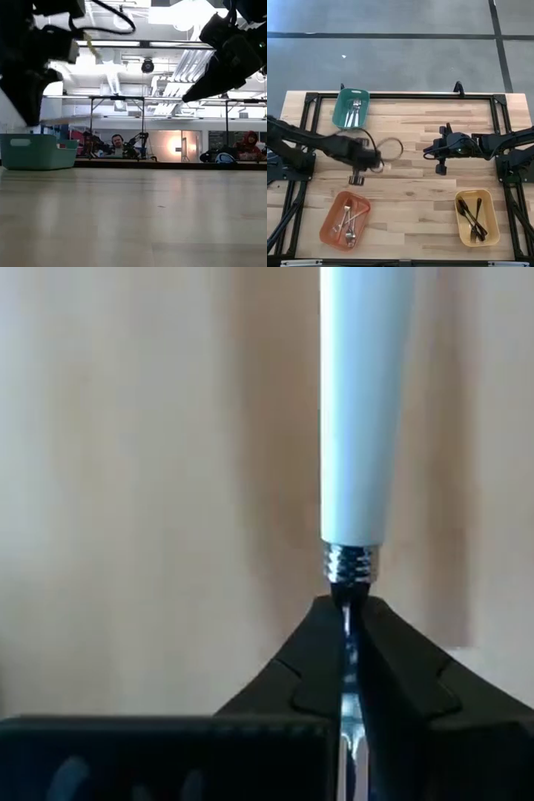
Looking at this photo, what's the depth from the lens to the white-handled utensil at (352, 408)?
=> 3.3 in
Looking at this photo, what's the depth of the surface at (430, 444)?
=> 6.4 in
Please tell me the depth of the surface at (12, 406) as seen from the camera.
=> 7.9 in
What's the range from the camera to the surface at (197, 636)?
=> 7.7 in
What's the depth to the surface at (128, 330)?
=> 7.2 in
